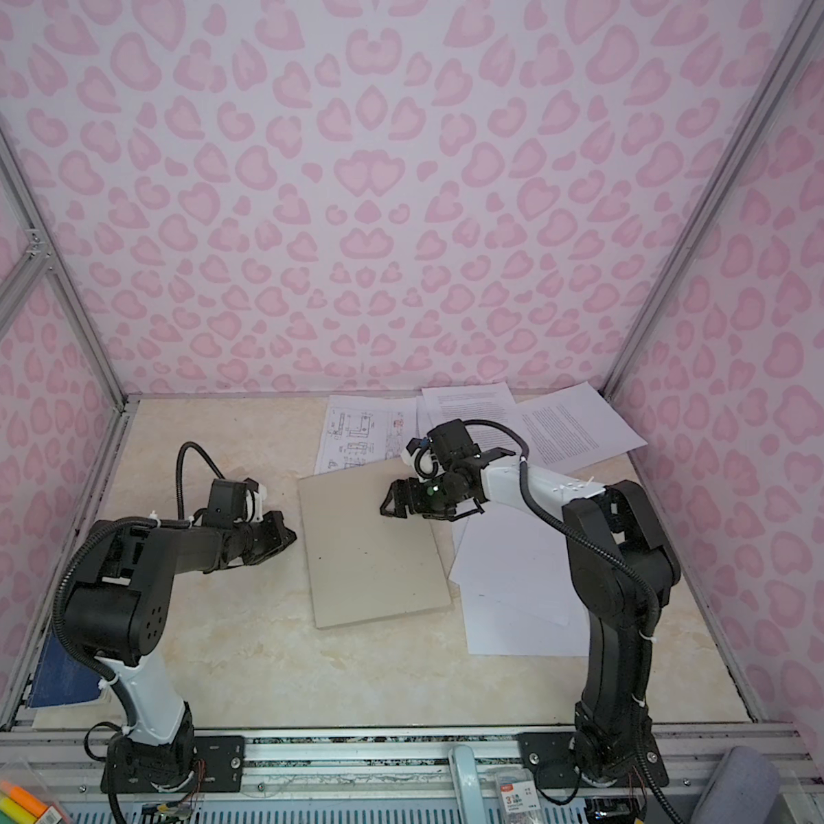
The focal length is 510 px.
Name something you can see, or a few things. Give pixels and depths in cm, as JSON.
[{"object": "right printed text sheet", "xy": [574, 427], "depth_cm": 117.0}, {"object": "grey foam roll", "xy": [746, 784], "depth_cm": 70.0}, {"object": "aluminium base rail", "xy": [316, 774], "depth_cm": 74.0}]
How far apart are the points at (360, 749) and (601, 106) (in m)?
1.062
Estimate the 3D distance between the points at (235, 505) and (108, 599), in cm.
33.7
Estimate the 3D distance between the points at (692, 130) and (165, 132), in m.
0.856
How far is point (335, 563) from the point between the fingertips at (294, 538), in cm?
10.3
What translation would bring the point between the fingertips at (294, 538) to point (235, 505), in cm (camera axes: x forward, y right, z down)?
-16.2, -8.3, -8.5
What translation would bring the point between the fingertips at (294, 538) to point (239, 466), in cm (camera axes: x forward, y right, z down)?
11.7, -12.8, -13.2
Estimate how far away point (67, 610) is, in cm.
49.6
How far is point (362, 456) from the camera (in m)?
1.110
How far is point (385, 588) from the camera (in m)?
0.920
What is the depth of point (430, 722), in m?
0.788
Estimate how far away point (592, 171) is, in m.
0.885
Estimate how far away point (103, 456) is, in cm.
117.6
